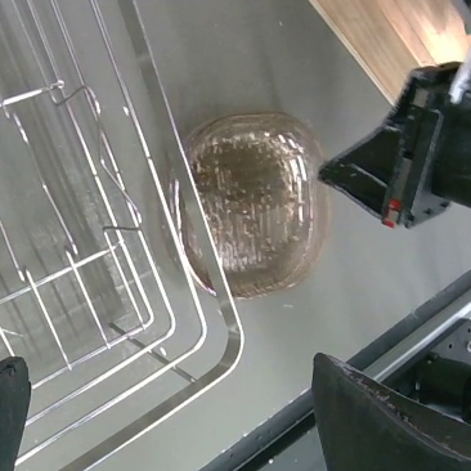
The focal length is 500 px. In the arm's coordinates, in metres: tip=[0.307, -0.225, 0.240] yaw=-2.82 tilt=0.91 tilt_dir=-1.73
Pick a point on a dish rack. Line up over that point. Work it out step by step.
Dish rack: pixel (25, 99)
Spot straight below the gripper: (7, 305)
Offset right in the picture: about 0.016 m
Offset up in the picture: about 0.136 m
Picture right, in the arm's axes = (cos(yaw), sin(yaw)) = (cos(-2.82), sin(-2.82)) = (-0.949, -0.316)
Picture up, in the arm's axes = (-sin(yaw), cos(yaw)) = (0.316, -0.949)
Move = offset right * picture right + offset up * picture up = 0.016 * (-0.949, -0.316) + 0.136 * (0.316, -0.949) = (0.028, -0.134) m
New position = tip + move = (0.307, -0.225) + (0.028, -0.134) = (0.335, -0.359) m
Distance to move = sqrt(0.028^2 + (-0.134)^2) = 0.137 m
Lined up before the move (within 0.02 m)? 0.137 >= 0.02, so no
